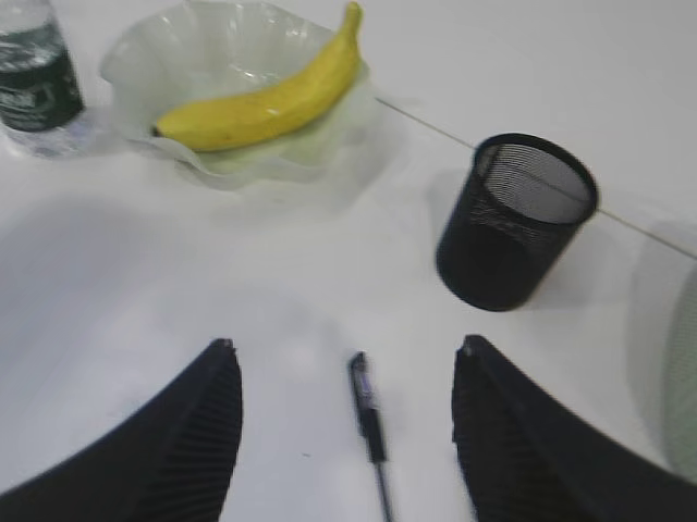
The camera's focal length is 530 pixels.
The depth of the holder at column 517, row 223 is 12.9 inches.
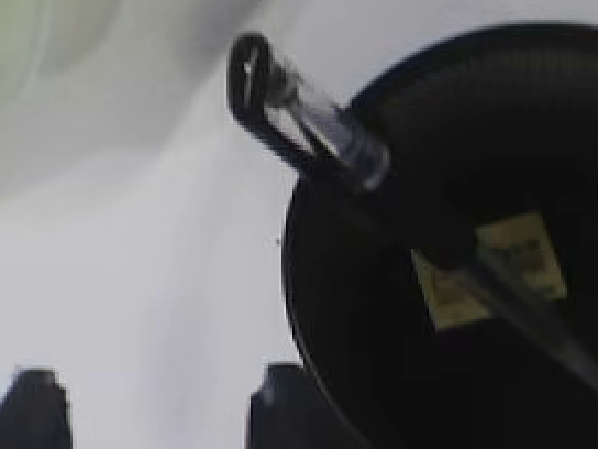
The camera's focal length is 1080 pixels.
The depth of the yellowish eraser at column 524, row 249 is 10.2 inches.
